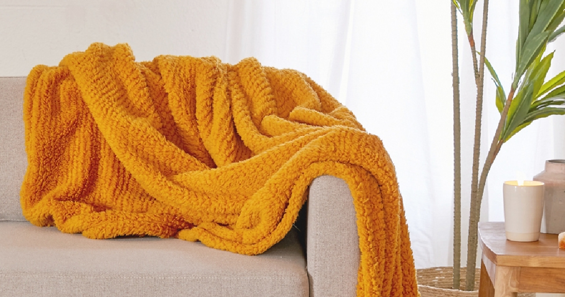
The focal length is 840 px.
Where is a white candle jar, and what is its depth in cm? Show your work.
Location: (523, 210)
Endpoints: (522, 241), (523, 181)
Span in pixels = √((523 - 522)² + (241 - 181)²) = 60 px
Physical span ≈ 12.5 cm
Distance from the camera = focal length × physical span / span in pixels = 840 × 12.5 / 60 = 175.0 cm
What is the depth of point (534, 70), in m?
2.02
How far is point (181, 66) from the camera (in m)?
2.05
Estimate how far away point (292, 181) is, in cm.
170.1
